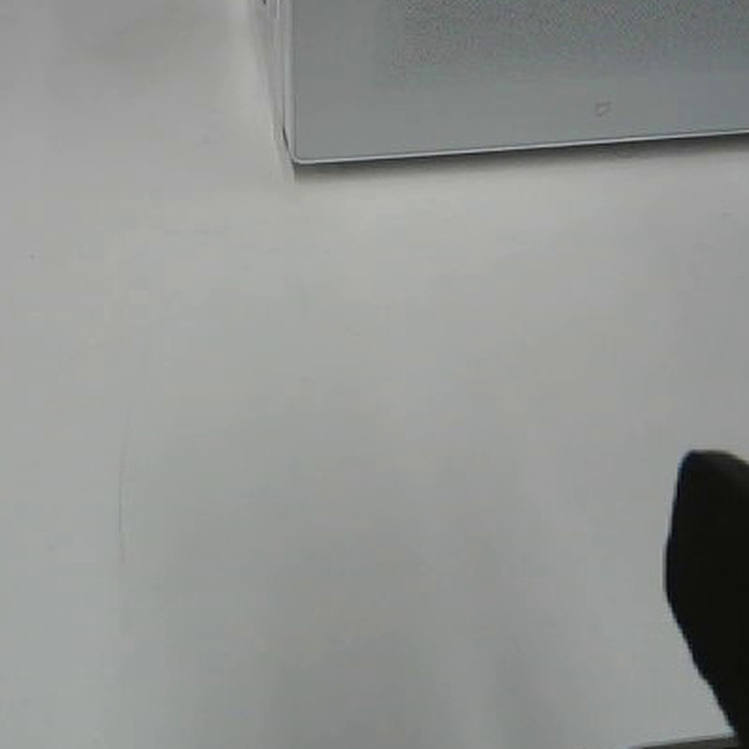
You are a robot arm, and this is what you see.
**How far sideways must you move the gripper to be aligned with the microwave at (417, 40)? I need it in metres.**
Right: 0.058 metres

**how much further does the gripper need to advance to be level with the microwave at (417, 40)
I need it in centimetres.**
38.4 centimetres

